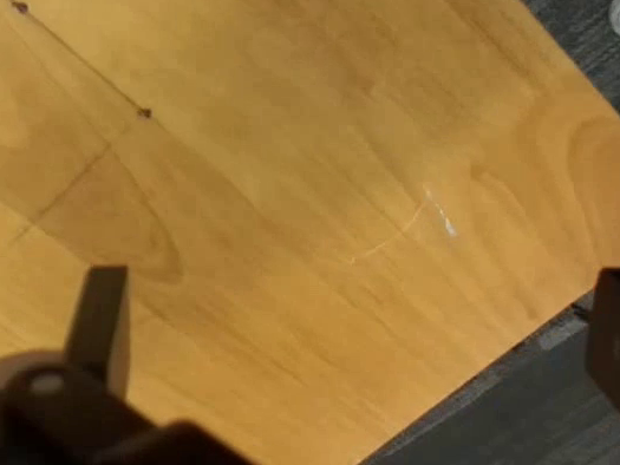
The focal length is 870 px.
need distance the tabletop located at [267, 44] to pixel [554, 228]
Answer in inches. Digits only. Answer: 7.0
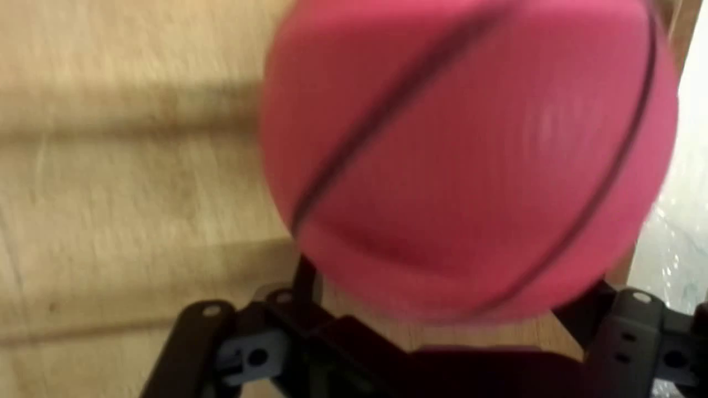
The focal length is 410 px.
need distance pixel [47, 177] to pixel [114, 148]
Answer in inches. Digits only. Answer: 1.0
